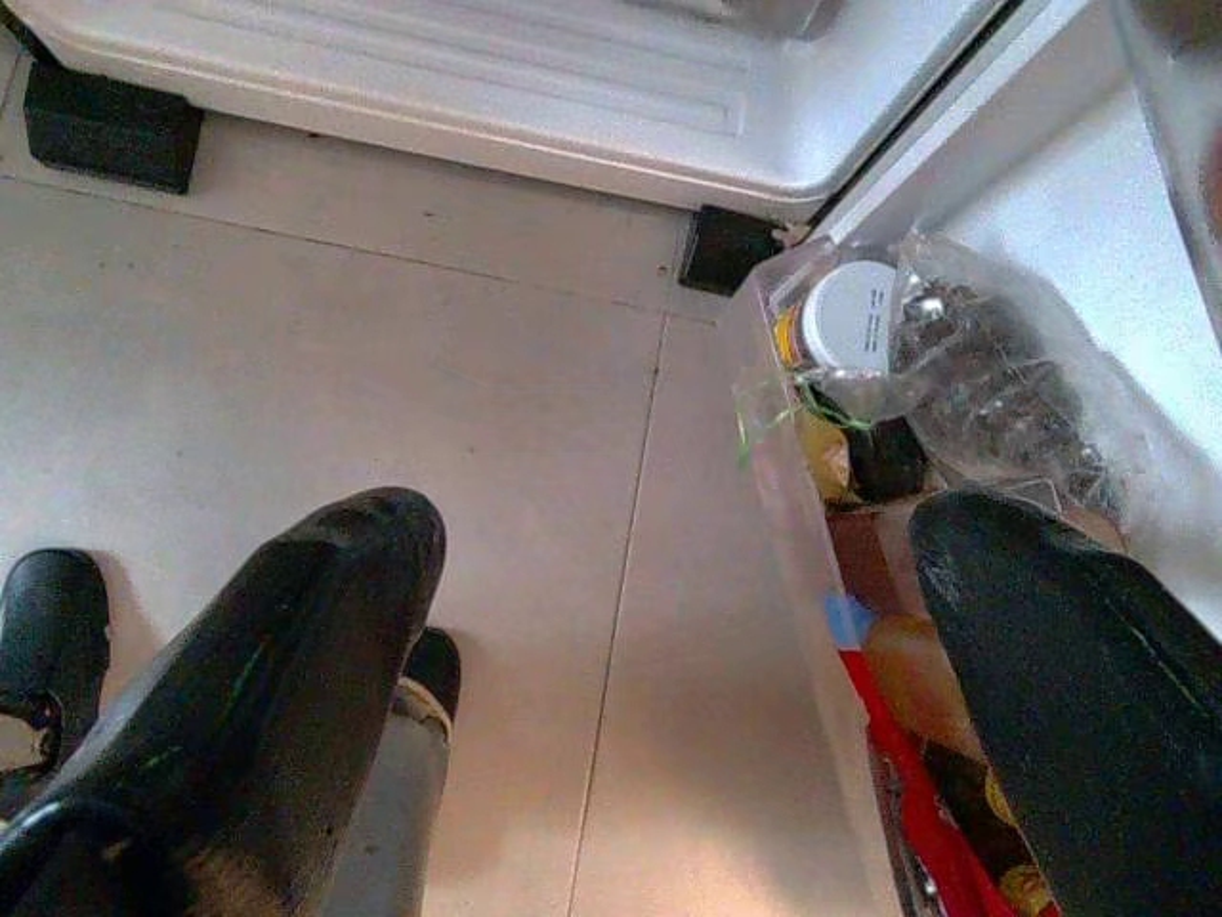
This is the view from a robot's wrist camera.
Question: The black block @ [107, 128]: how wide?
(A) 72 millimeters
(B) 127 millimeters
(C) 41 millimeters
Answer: A

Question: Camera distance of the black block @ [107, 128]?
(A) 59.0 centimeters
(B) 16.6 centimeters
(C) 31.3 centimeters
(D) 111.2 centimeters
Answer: A

